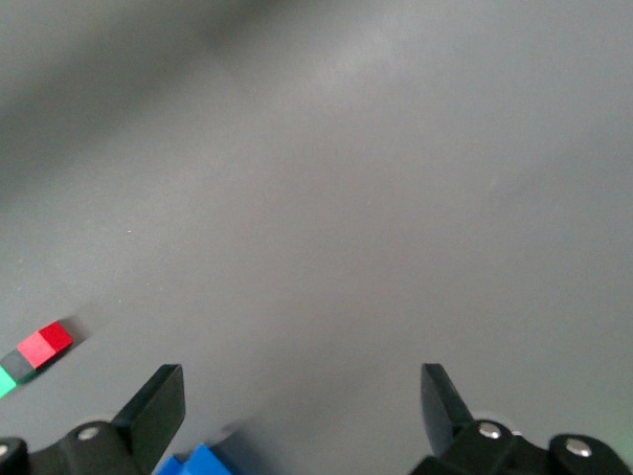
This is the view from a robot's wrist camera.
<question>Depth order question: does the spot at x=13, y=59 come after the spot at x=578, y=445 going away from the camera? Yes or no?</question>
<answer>Yes</answer>
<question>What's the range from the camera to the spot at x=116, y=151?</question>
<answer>Approx. 48.8 cm</answer>
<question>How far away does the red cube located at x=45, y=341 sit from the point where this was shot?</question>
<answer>Approx. 51.2 cm</answer>
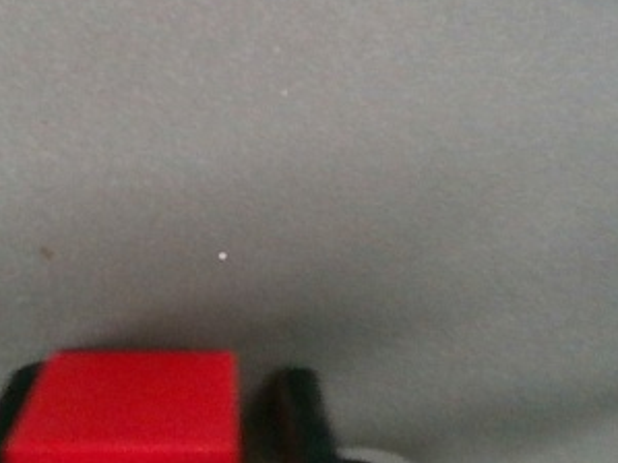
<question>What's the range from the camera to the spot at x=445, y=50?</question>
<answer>Approx. 14.3 cm</answer>
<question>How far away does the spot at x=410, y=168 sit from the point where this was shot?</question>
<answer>Approx. 14.8 cm</answer>
